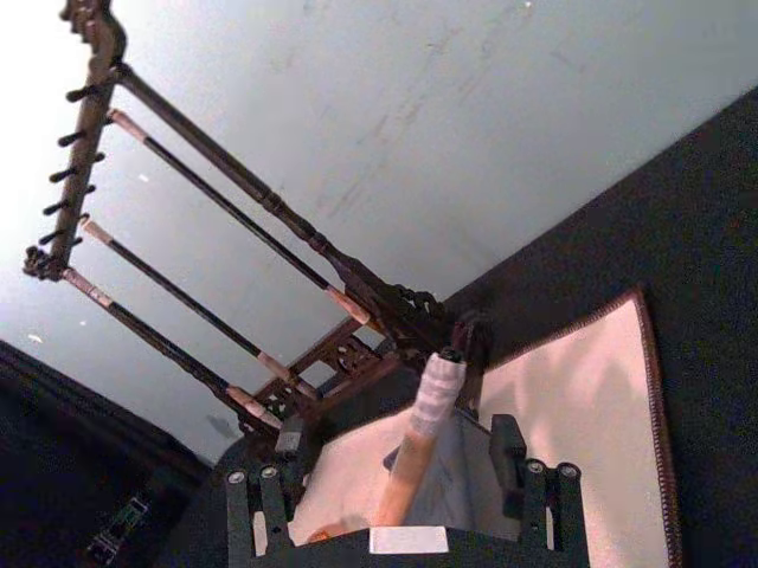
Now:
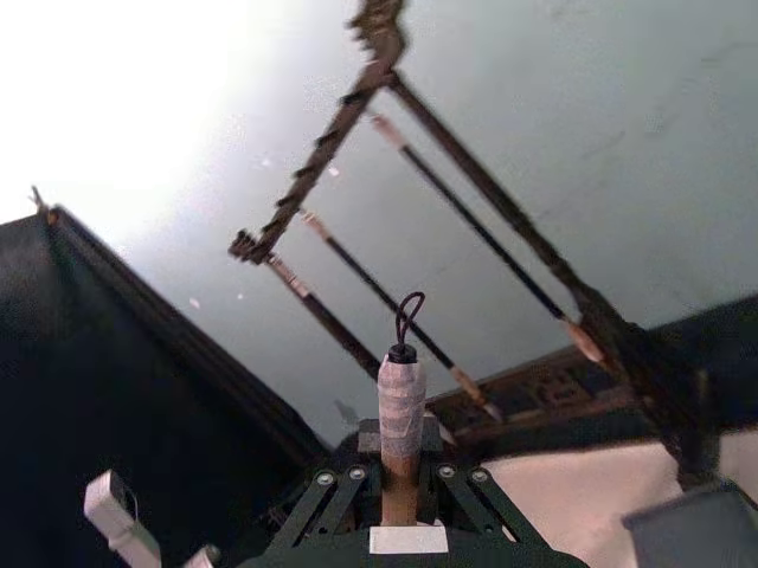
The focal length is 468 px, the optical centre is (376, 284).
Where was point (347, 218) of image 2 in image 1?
[168, 224]
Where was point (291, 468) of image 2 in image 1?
[172, 495]
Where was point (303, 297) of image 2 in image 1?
[107, 307]
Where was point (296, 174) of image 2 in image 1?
[53, 177]
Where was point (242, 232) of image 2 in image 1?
[30, 250]
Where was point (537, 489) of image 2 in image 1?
[360, 456]
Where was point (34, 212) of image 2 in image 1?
out of view
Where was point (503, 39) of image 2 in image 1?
[266, 34]
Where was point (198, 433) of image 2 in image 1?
[56, 480]
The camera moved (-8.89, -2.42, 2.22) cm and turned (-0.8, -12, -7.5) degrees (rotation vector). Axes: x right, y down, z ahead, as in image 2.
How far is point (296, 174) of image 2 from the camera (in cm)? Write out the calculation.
Match in image 1: (53, 177)
Lens distortion: small
With the camera's turn undone = (53, 177) rotated by (0.8, 12, 7.5) degrees = (195, 151)
Parallax in x = 195 - 296 = -101 px
Pixels from centre = 195 - 376 = -181 px
Depth = (focal length * move right - pixels from centre * move ahead) / parallax = (468 * (-8.89) - (-181) * 2.22) / (-101) = (-4160.52 - (-401.82)) / (-101) = -3758.7 / (-101) = 37.2 cm
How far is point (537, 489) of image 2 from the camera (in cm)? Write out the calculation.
Match in image 1: (360, 456)
Lens distortion: small
With the camera's turn undone = (360, 456) rotated by (0.8, 12, 7.5) degrees = (436, 453)
Parallax in x = 436 - 537 = -101 px
Pixels from centre = 436 - 376 = 60 px
Depth = (focal length * move right - pixels from centre * move ahead) / parallax = (468 * (-8.89) - 60 * 2.22) / (-101) = (-4160.52 - 133.2) / (-101) = -4293.72 / (-101) = 42.5 cm
